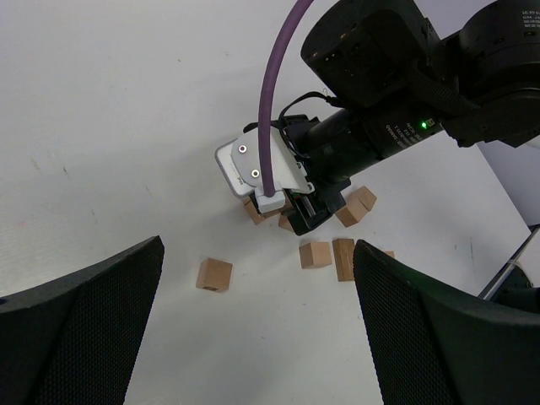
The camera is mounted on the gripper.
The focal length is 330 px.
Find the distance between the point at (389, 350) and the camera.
10.2 cm.

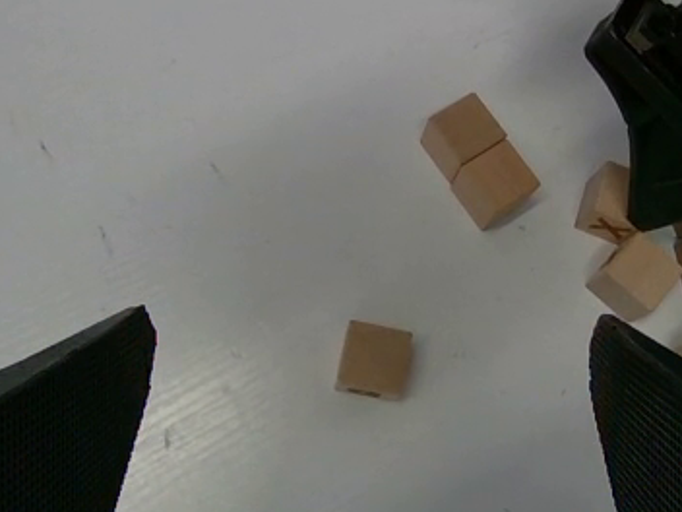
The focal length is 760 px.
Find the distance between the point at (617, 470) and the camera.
12.6 cm.

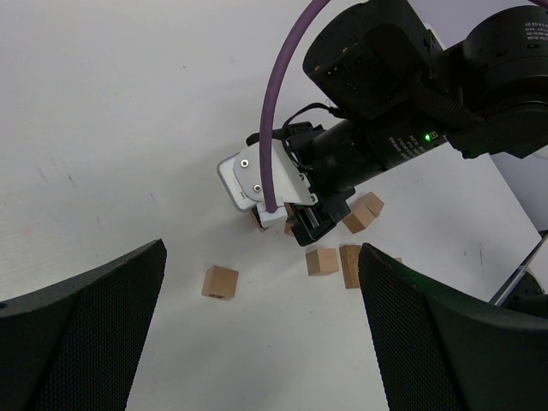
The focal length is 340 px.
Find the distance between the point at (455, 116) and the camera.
21.0 cm.

